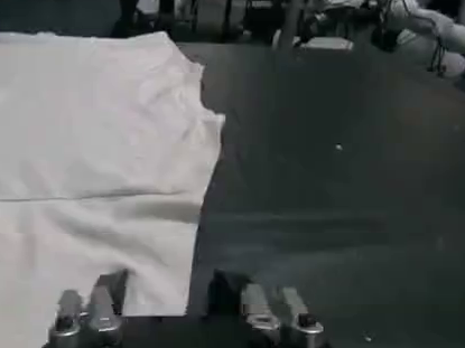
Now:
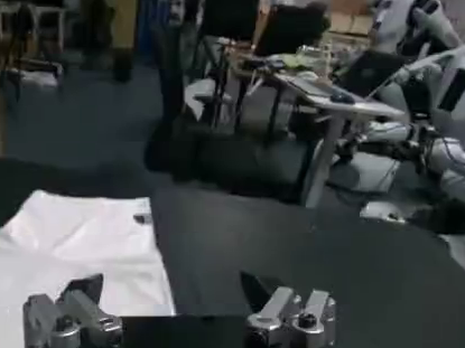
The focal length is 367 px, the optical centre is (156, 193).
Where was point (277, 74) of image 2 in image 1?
out of view
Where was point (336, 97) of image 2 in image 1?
out of view
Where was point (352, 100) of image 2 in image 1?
out of view
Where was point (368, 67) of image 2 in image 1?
out of view
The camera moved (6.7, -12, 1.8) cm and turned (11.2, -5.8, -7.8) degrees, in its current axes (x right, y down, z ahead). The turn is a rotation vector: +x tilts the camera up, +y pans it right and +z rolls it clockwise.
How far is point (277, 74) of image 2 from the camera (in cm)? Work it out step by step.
Same point in image 1: out of view, so can't triangulate
Depth ≈ 196.6 cm
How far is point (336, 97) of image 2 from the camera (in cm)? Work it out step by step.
Same point in image 1: out of view, so can't triangulate
Depth ≈ 149.1 cm
